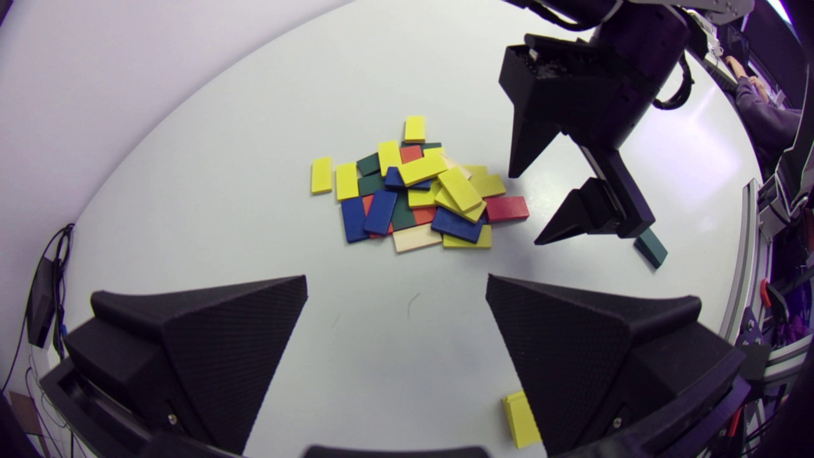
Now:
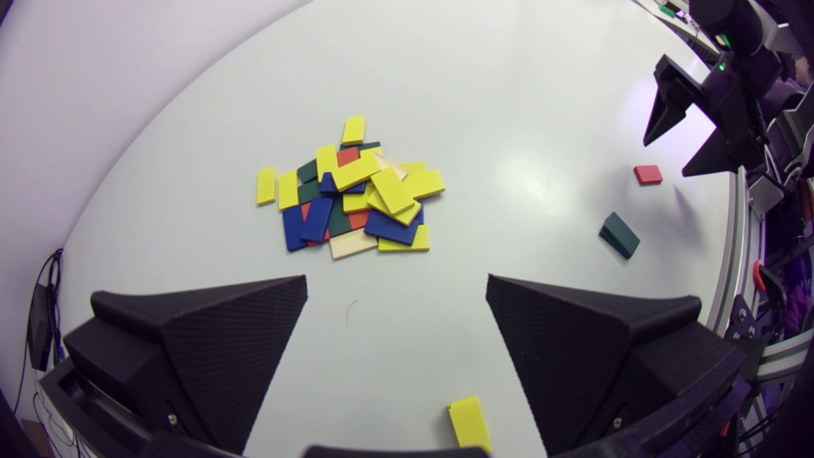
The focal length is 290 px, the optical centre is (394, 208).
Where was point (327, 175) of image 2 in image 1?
[392, 170]
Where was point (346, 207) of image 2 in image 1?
[411, 202]
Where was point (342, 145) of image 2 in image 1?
[404, 142]
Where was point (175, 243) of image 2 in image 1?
[213, 227]
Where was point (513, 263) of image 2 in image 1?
[561, 266]
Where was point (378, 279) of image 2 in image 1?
[441, 274]
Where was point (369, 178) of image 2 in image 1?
[435, 176]
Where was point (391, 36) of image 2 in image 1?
[443, 41]
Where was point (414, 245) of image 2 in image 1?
[479, 243]
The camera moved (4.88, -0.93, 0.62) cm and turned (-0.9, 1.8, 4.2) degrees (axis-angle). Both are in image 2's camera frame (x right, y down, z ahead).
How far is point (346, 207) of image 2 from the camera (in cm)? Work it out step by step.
Same point in image 1: (411, 202)
Lens distortion: small
Corrected for the turn = (411, 202) rotated by (0.9, -1.8, -4.2) degrees = (401, 197)
Disparity in x = 401 - 346 = 55 px
Pixels from centre = 401 - 394 = 7 px
Depth = (focal length * move right - pixels from centre * move ahead) / disparity = (290 * 4.88 - 7 * 0.62) / 55 = (1415.2 - 4.34) / 55 = 1410.86 / 55 = 25.7 cm
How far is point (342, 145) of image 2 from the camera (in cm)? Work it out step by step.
Same point in image 1: (404, 142)
Lens distortion: small
Corrected for the turn = (404, 142) rotated by (0.9, -1.8, -4.2) degrees = (390, 137)
Disparity in x = 390 - 342 = 48 px
Pixels from centre = 390 - 394 = -4 px
Depth = (focal length * move right - pixels from centre * move ahead) / disparity = (290 * 4.88 - (-4) * 0.62) / 48 = (1415.2 - (-2.48)) / 48 = 1417.68 / 48 = 29.5 cm
